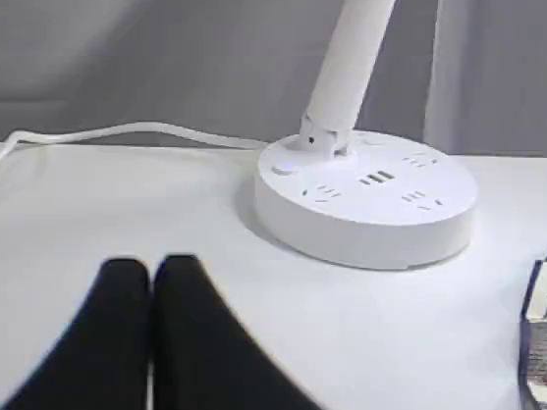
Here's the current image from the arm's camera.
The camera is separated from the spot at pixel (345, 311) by 526 millimetres.
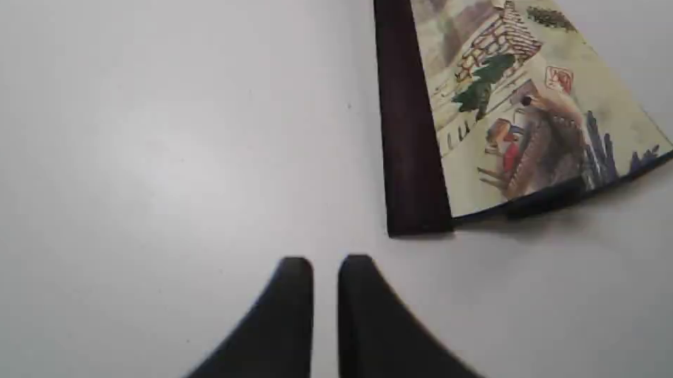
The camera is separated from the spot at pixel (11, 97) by 296 millimetres.
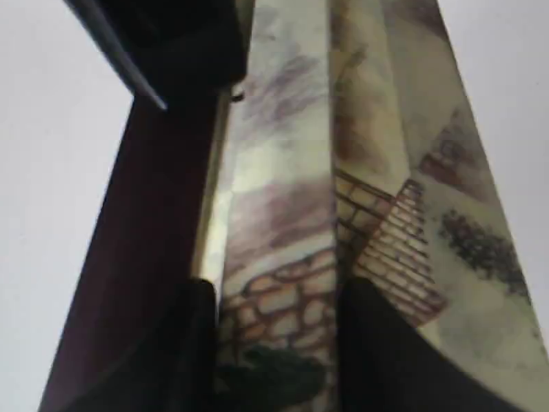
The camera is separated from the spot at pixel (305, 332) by 106 millimetres.
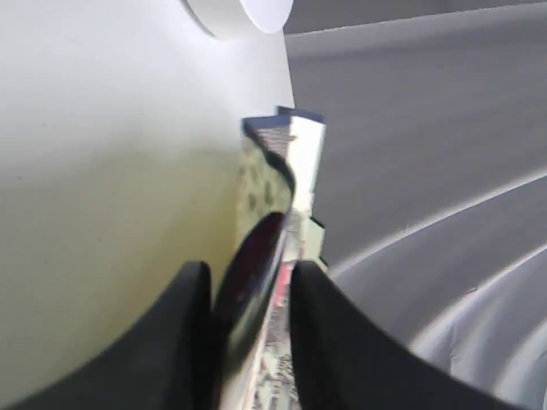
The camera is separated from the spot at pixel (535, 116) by 1137 millimetres.
